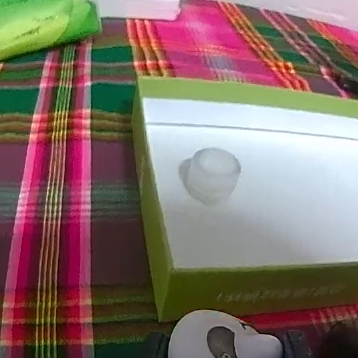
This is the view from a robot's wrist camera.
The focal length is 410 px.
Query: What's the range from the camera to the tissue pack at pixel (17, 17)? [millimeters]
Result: 275 millimeters.
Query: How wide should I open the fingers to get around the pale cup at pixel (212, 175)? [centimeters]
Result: 3.0 centimeters.
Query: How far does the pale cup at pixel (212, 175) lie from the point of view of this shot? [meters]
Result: 0.209 meters.
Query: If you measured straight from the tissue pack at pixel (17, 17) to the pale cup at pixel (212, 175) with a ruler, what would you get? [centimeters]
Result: 23.3 centimeters.
